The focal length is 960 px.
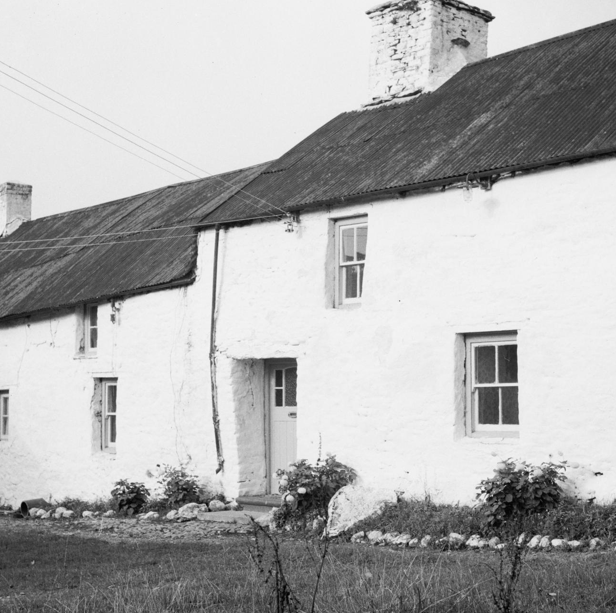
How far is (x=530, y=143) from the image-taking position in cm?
1264

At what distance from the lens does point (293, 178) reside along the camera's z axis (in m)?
16.4

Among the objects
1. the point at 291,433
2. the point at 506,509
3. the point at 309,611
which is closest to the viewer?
the point at 309,611

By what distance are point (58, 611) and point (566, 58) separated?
1199 cm

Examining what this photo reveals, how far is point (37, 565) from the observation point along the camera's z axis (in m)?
10.6

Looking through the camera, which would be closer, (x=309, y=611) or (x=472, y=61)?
(x=309, y=611)

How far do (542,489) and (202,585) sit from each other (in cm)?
531

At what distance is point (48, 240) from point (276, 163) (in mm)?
10164

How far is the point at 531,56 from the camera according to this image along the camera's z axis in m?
16.2

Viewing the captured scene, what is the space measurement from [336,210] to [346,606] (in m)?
9.41

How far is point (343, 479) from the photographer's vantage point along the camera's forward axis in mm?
13934

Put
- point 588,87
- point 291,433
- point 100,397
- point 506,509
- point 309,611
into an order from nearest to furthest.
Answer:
point 309,611 → point 506,509 → point 588,87 → point 291,433 → point 100,397

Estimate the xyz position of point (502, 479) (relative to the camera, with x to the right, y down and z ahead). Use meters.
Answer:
(2.40, 2.13, 11.69)

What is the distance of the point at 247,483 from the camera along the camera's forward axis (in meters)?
15.9

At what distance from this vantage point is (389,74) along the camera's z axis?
1821cm

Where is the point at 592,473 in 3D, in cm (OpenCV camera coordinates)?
(346, 203, 1145)

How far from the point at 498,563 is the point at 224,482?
318 inches

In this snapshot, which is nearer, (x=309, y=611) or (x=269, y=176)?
(x=309, y=611)

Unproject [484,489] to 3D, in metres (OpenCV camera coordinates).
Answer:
(2.23, 2.31, 11.96)

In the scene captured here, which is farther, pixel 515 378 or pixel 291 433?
pixel 291 433

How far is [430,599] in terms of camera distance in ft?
19.3

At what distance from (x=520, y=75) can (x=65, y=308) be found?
9.98 m

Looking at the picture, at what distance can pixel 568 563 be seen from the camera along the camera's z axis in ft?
27.7
